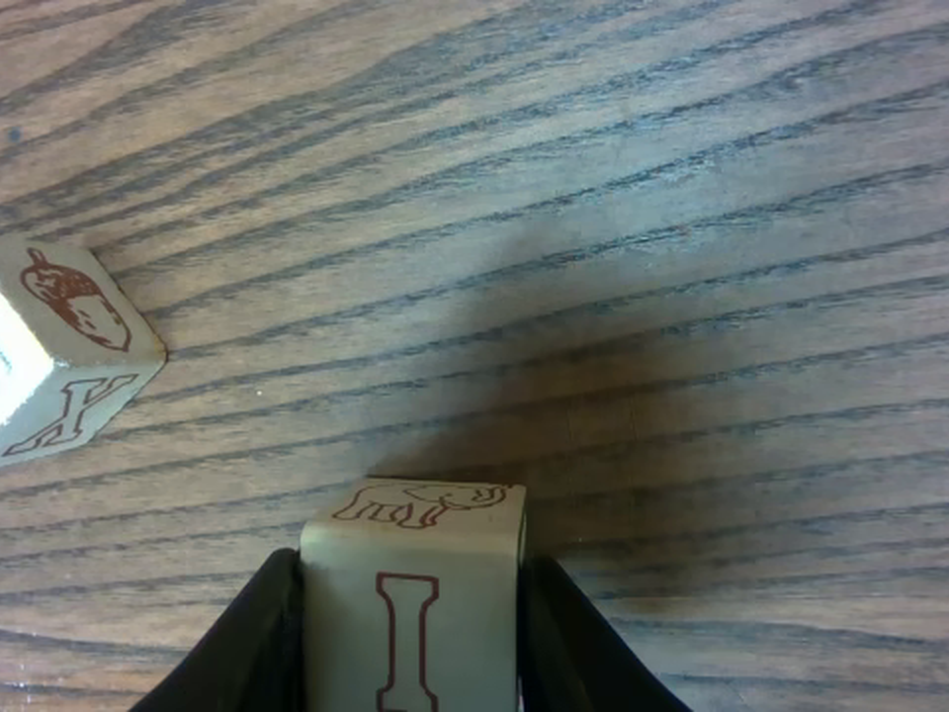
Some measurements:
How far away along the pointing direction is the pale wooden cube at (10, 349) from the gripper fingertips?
The pale wooden cube at (10, 349): 2 cm.

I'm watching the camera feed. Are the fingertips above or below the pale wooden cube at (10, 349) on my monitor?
In the photo, the fingertips are below the pale wooden cube at (10, 349).

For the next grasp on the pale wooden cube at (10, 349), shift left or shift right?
From what I can see, left.

